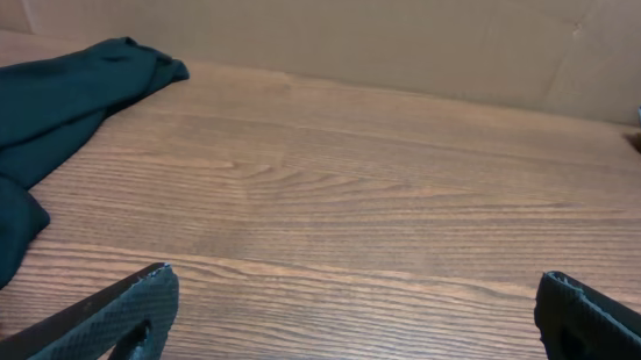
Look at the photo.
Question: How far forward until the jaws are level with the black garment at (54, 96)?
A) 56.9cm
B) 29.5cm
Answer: B

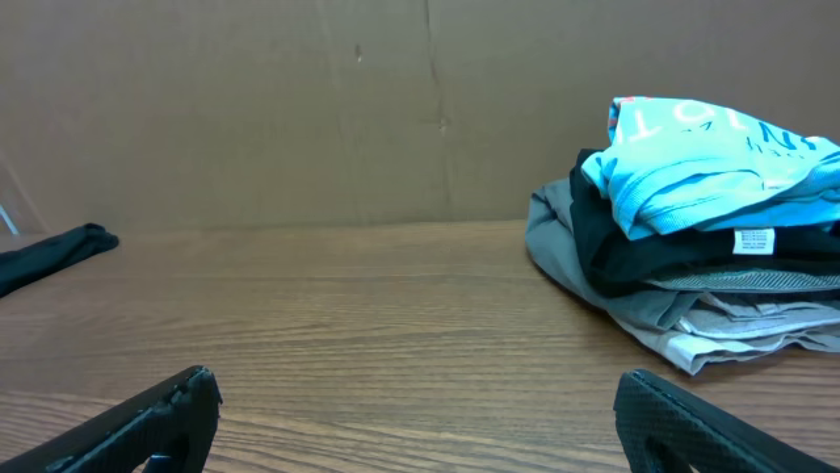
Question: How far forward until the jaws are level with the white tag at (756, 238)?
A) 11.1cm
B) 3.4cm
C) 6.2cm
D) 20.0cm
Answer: D

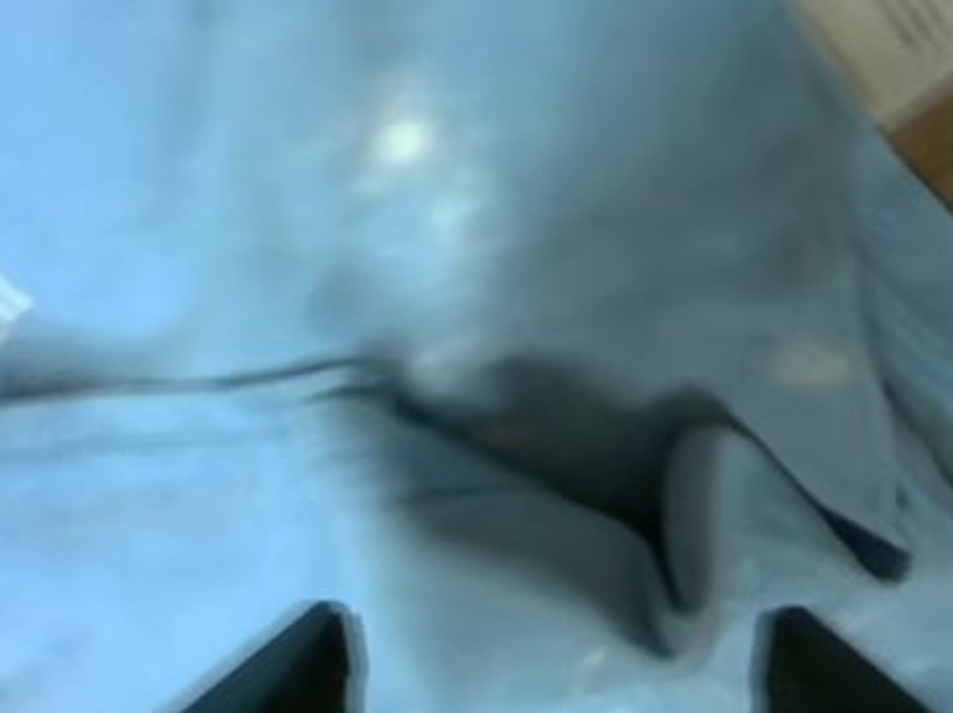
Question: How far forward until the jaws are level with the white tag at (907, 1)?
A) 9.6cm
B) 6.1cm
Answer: B

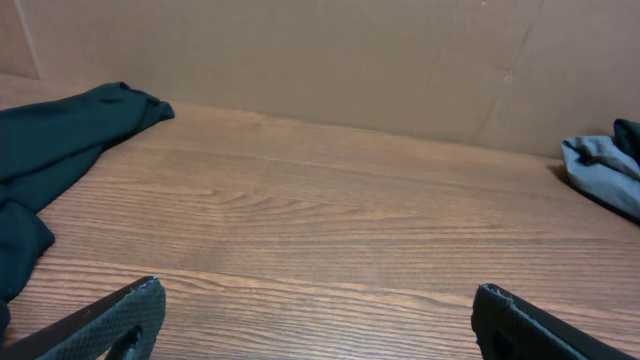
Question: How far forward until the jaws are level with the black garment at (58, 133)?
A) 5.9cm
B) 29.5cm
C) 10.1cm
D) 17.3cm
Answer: B

